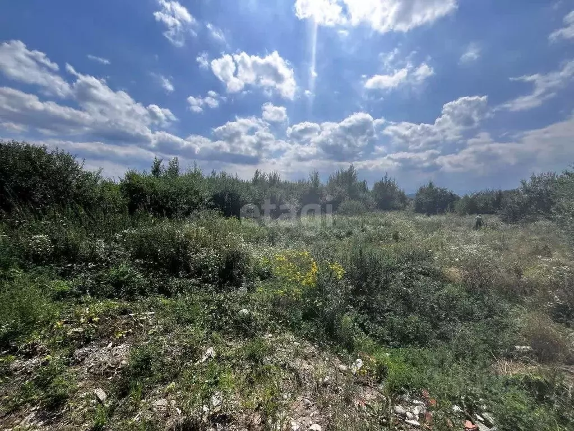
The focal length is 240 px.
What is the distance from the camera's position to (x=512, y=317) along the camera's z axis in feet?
12.7

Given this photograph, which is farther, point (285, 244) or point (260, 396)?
point (285, 244)

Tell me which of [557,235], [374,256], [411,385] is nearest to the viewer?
[411,385]

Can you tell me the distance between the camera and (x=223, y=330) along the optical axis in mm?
3166

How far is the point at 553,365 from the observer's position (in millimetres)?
2879

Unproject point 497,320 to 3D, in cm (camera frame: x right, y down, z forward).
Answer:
(335, 167, 383)

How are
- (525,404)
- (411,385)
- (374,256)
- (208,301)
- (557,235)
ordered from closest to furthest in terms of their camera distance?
1. (525,404)
2. (411,385)
3. (208,301)
4. (374,256)
5. (557,235)

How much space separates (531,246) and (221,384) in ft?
30.6

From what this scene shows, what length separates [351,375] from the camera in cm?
267

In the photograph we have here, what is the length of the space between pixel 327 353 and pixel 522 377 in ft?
6.47

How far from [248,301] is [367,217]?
12.3 meters

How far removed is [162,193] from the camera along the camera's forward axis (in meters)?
9.98

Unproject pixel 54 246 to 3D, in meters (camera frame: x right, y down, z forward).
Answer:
(-4.25, 0.57, 4.40)

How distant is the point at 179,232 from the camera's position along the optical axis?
209 inches

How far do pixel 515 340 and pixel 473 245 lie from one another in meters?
5.20

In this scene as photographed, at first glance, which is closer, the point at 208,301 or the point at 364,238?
the point at 208,301

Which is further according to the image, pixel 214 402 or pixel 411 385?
pixel 411 385

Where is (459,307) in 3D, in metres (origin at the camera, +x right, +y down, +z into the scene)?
(2.95, 1.56, 4.11)

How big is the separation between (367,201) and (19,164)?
25171 mm

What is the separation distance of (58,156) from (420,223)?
1583 centimetres

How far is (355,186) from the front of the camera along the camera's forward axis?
3098cm

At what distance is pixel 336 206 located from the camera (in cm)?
2414

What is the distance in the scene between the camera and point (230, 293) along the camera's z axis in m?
4.09
